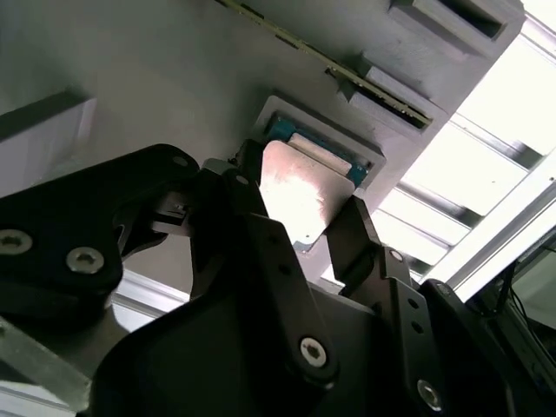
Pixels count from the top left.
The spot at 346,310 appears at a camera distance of 9 cm.
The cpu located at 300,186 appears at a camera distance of 15 cm.
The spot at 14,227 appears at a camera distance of 7 cm.
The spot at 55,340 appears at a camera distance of 6 cm.
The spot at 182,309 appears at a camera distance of 7 cm.
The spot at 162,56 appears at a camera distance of 14 cm.
